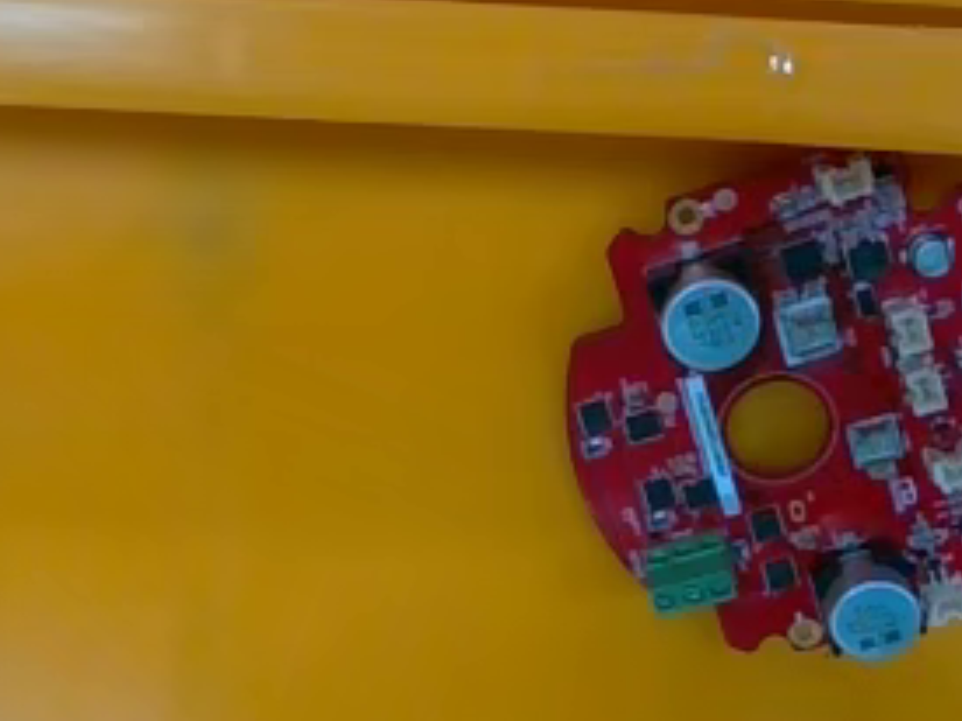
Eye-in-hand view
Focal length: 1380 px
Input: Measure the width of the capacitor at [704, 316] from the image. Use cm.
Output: 1.7 centimeters.
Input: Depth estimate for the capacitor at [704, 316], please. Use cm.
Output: 22.6 centimeters.
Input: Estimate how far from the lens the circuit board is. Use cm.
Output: 24.0 centimeters.
